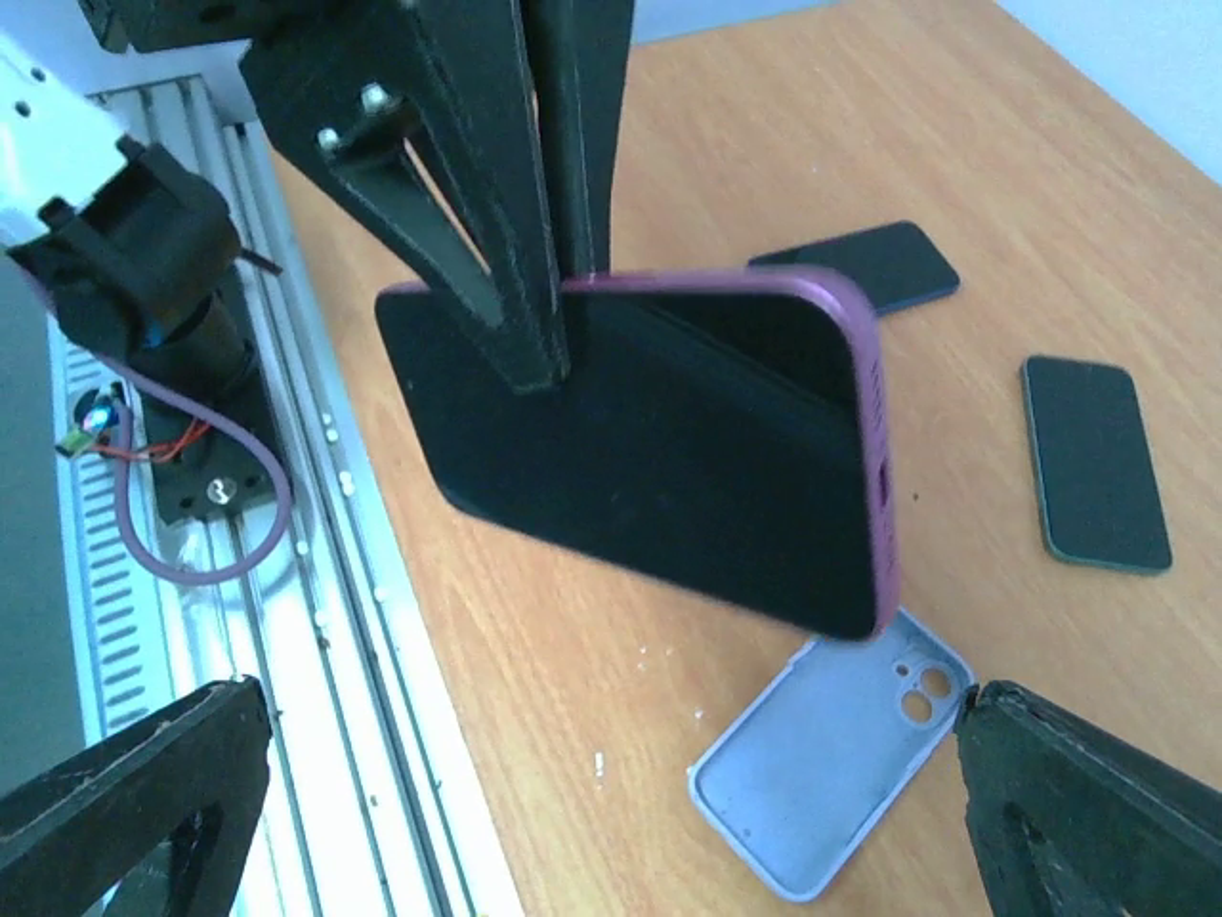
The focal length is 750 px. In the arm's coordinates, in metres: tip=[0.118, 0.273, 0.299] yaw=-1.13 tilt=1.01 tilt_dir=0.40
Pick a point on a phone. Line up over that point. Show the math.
Phone: at (1100, 507)
Spot straight below the gripper: (576, 864)
Error right in the image ≈ 0.303 m
Error up in the image ≈ 0.185 m
Image right, in the arm's axes = (cos(yaw), sin(yaw)) = (cos(-1.13), sin(-1.13)) = (0.427, -0.904)
Image up, in the arm's axes = (-sin(yaw), cos(yaw)) = (0.904, 0.427)
Move = error right × image right + error up × image up = 0.303 × (0.427, -0.904) + 0.185 × (0.904, 0.427) = (0.297, -0.195) m
Target = tip + move = (0.118, 0.273) + (0.297, -0.195) = (0.415, 0.078) m
Length of the move = √(0.297² + (-0.195)²) = 0.355 m
Lined up to begin with (within 0.02 m)? 0.355 ≥ 0.02, so no
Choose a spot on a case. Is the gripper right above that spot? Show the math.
Case: at (808, 768)
Spot straight below the gripper: (576, 864)
Error right in the image ≈ 0.112 m
Error up in the image ≈ 0.041 m
Image right, in the arm's axes = (cos(yaw), sin(yaw)) = (cos(-1.13), sin(-1.13)) = (0.427, -0.904)
Image up, in the arm's axes = (-sin(yaw), cos(yaw)) = (0.904, 0.427)
Move = error right × image right + error up × image up = 0.112 × (0.427, -0.904) + 0.041 × (0.904, 0.427) = (0.085, -0.084) m
Target = tip + move = (0.118, 0.273) + (0.085, -0.084) = (0.203, 0.189) m
Length of the move = √(0.085² + (-0.084)²) = 0.120 m
Lined up (within 0.02 m)? 0.120 ≥ 0.02, so no
